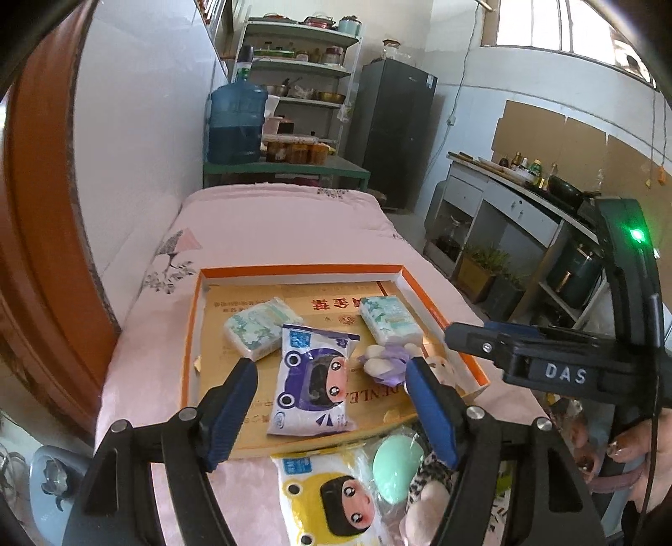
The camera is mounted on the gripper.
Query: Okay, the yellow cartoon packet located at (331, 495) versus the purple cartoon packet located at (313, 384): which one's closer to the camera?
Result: The yellow cartoon packet.
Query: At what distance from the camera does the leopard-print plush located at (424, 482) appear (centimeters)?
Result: Approximately 12.7 centimeters.
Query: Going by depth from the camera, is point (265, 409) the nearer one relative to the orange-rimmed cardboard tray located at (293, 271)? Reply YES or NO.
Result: YES.
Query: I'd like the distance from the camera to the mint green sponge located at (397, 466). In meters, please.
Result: Approximately 0.149 meters.
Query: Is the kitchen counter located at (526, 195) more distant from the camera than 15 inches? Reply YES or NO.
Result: YES.
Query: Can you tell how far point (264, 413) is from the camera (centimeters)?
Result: Approximately 20.5 centimeters.
